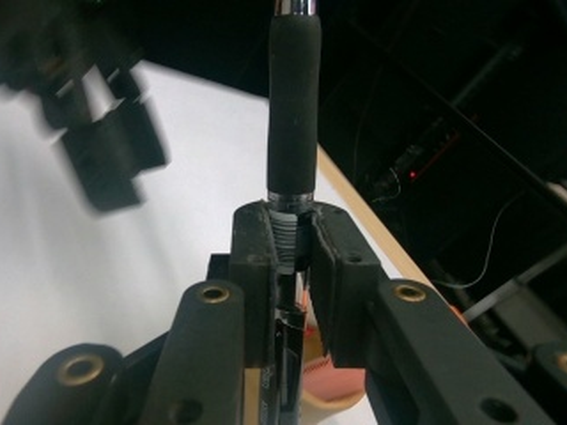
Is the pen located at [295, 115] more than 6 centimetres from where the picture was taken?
yes
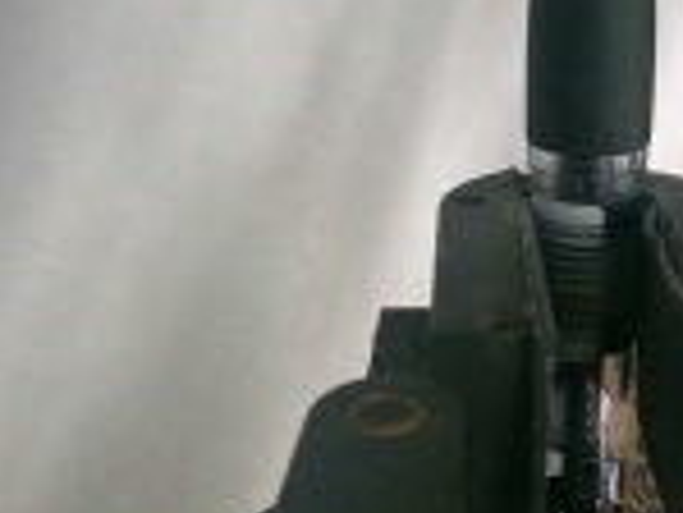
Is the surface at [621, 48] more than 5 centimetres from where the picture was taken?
yes
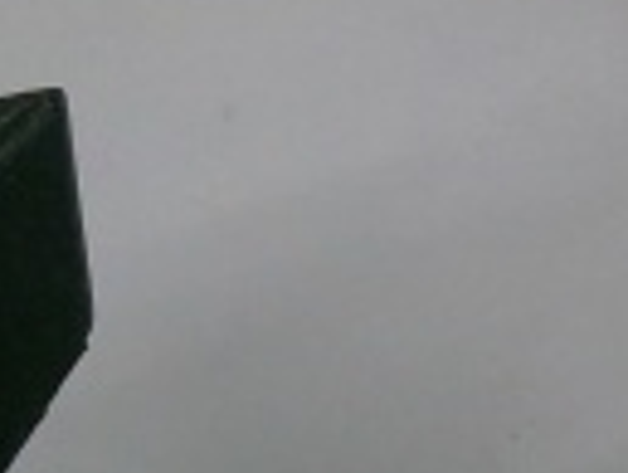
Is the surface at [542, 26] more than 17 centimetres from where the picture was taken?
yes
